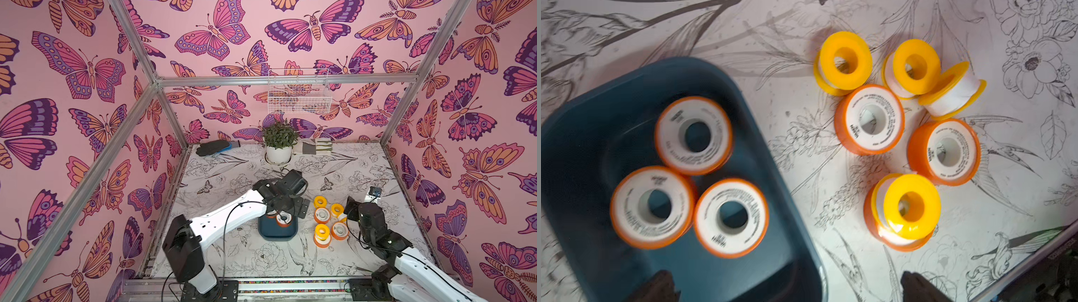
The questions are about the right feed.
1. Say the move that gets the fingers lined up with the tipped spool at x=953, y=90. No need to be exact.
Slide 162 millimeters right and 32 millimeters up.
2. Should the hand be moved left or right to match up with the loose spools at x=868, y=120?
right
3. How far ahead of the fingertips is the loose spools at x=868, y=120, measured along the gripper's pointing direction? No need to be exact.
197 millimeters ahead.
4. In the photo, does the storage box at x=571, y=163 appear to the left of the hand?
Yep
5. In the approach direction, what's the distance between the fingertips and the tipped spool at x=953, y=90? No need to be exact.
About 172 millimeters, forward only.
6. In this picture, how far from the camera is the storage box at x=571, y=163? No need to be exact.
Roughly 199 millimeters.
